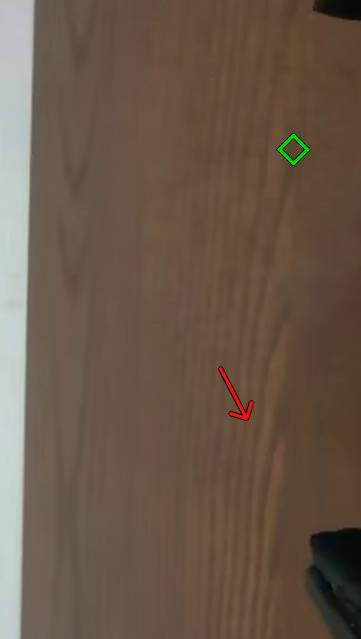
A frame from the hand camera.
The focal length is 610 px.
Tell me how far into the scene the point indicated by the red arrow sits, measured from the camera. Approximately 0.354 metres.
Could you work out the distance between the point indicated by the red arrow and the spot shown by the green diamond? Close to 0.152 metres.
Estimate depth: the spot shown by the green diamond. Somewhere near 0.317 metres.
